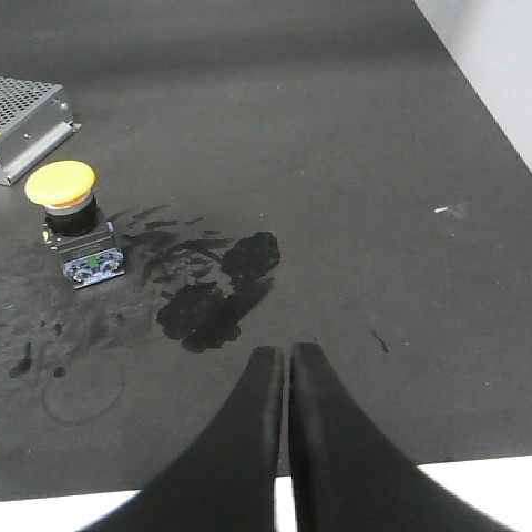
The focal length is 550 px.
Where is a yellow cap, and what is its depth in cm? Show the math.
Pixel: (62, 182)
Endpoints: (26, 183), (93, 183)
Span in pixels = 93 - 26 = 67 px
True span ≈ 3.8 cm
Depth = focal length × true span / span in pixels = 550 × 3.8 / 67 = 31.2 cm
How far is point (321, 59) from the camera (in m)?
0.590
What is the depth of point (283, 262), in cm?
36.7
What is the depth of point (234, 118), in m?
0.508
